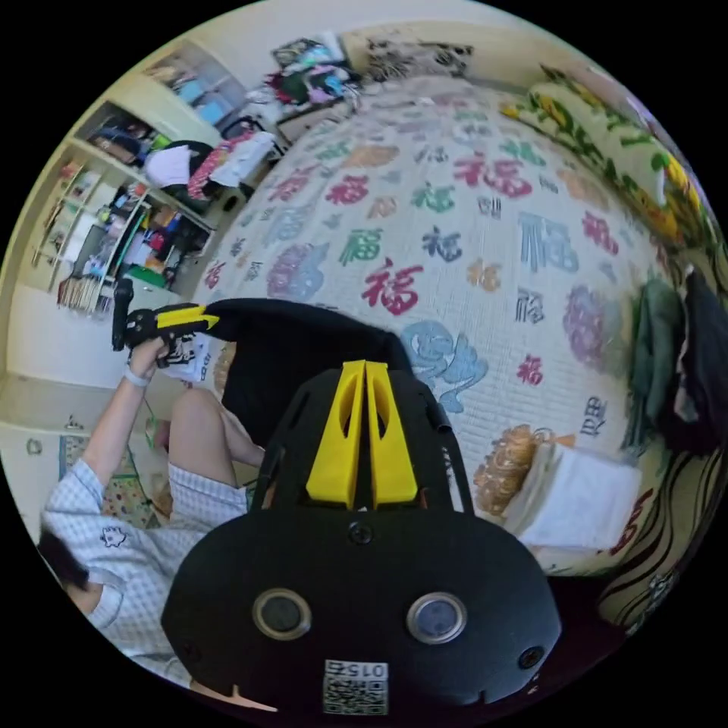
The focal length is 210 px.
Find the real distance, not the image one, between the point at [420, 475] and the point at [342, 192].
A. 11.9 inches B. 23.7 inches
B
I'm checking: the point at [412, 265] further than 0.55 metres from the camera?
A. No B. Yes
A
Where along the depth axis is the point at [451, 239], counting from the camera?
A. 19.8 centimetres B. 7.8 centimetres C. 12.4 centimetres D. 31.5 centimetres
D
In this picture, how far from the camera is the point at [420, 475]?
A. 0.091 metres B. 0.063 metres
B
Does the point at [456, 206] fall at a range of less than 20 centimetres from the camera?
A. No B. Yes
A
